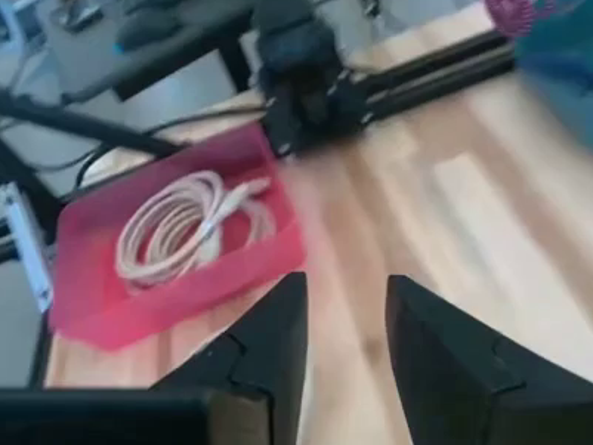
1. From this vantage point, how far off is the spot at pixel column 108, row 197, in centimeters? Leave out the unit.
59.9
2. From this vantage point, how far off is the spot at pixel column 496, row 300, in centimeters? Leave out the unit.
41.1
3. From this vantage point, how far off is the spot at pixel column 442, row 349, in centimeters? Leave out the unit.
7.3
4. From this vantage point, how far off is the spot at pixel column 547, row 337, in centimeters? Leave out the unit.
37.8
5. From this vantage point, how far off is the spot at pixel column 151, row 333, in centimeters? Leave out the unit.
49.6
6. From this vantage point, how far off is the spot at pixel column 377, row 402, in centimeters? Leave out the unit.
38.7
